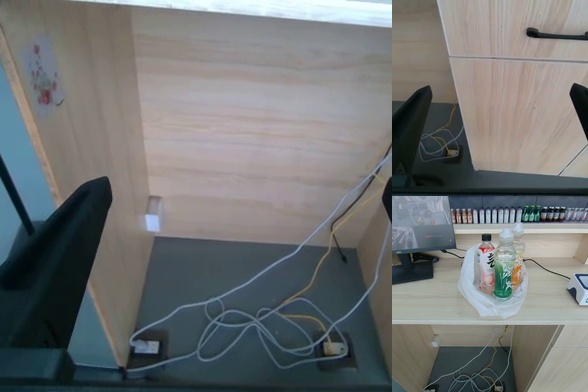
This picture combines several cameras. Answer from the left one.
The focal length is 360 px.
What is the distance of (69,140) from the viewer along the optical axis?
0.56m

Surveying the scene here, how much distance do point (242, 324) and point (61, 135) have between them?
2.818 ft

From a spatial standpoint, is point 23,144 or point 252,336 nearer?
point 252,336

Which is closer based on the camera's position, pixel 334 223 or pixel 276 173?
pixel 276 173

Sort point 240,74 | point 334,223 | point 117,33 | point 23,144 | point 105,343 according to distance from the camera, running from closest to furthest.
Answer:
point 117,33
point 240,74
point 105,343
point 334,223
point 23,144

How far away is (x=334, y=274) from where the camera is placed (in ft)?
4.16

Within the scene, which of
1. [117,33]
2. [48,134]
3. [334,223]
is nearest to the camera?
[48,134]

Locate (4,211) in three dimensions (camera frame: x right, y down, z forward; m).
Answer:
(-0.683, 0.060, 1.394)

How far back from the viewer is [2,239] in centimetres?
133.1

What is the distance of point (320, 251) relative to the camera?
1.32m

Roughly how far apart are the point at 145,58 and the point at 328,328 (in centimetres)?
95.2

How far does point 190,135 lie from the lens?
41.07 inches

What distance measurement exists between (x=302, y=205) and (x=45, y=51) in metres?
0.93

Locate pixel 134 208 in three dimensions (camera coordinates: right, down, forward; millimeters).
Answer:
(-163, 37, 1016)

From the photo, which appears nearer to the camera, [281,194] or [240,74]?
[240,74]

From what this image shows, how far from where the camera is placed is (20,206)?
113.4cm

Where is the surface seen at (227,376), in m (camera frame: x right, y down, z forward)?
(0.095, 0.528, 1.070)

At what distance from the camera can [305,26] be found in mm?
823

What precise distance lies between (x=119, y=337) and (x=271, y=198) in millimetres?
609

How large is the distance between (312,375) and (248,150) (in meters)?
0.68

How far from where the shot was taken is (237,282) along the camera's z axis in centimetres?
125.2

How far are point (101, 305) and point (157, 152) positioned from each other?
0.47 m

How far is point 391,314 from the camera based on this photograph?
1068 mm
